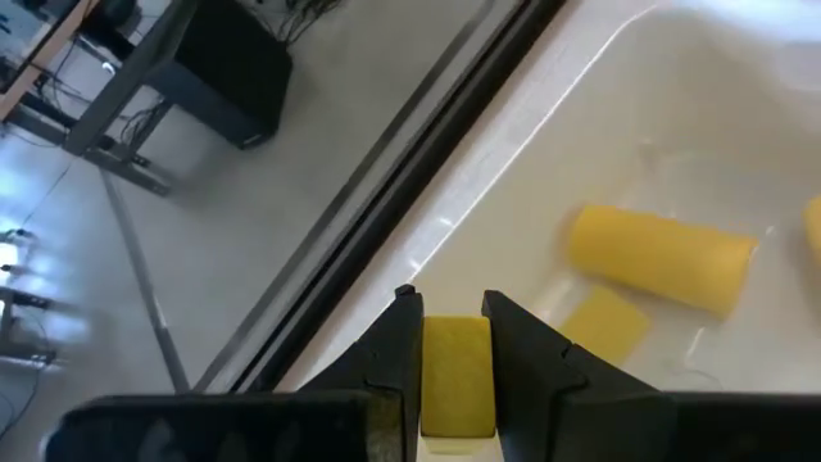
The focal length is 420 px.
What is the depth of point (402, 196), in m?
0.267
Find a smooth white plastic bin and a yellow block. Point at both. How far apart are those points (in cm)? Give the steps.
Smooth white plastic bin: at (676, 136), depth ≈ 17.6 cm
Yellow block: at (668, 257), depth ≈ 15.1 cm
Offset across the image ≈ 5.4 cm
Depth offset = 17.6 − 15.1 = 2.5 cm
Total distance = √(offset across the image² + depth offset²) = √(5.4² + 2.5²) = 6.0 cm
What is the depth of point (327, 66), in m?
2.096
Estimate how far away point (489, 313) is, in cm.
9.4
